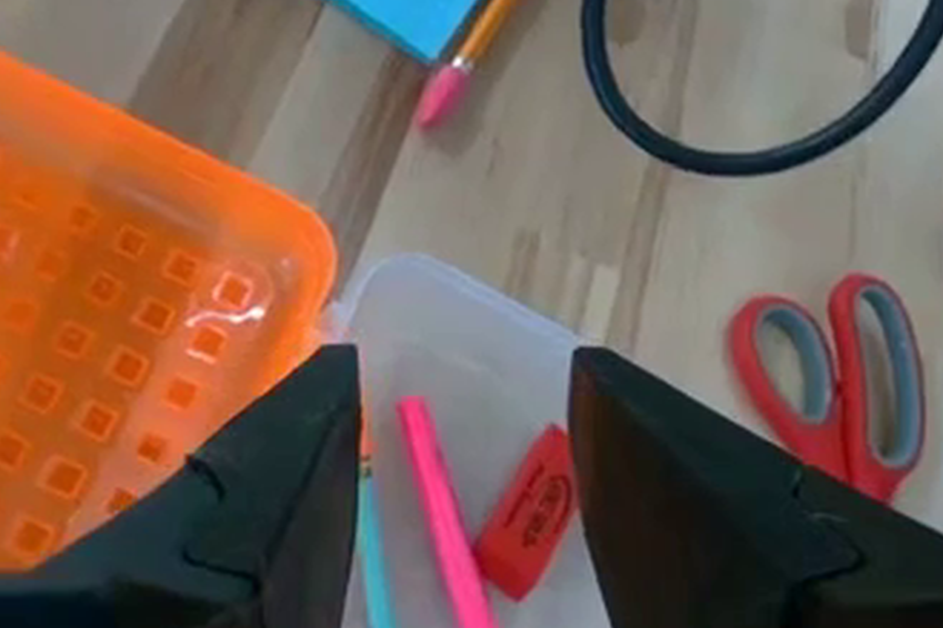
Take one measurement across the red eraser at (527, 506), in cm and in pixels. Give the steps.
True span ≈ 2.2 cm
Opposite edges: (503, 493), (565, 528)
Span in the image = √((565 − 503)² + (528 − 493)²) = 71 px
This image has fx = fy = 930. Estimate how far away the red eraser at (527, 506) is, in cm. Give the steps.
Distance from the camera = focal length × true span ÷ span in the image = 930 × 2.2 ÷ 71 = 28.8 cm
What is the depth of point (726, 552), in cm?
6.9
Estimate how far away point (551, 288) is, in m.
0.321
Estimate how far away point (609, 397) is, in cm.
9.1
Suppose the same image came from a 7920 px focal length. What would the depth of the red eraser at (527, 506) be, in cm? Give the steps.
Distance from the camera = focal length × true span ÷ span in the image = 7920 × 2.2 ÷ 71 = 245.4 cm
